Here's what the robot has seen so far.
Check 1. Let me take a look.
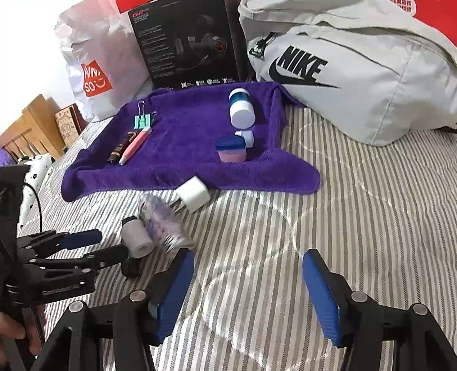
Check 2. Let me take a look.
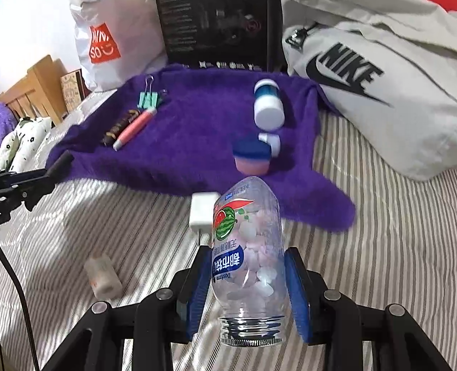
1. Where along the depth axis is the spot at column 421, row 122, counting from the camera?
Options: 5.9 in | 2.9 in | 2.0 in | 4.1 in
5.9 in
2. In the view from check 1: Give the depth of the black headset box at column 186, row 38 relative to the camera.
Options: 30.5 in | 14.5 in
14.5 in
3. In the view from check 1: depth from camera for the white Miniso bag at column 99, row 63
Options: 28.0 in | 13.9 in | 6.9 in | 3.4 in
13.9 in
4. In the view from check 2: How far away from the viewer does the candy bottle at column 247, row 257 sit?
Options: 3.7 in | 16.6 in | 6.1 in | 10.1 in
3.7 in
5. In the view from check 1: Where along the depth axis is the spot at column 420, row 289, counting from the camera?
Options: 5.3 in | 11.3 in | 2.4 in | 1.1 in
5.3 in
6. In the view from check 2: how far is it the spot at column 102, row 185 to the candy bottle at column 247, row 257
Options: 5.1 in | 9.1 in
9.1 in
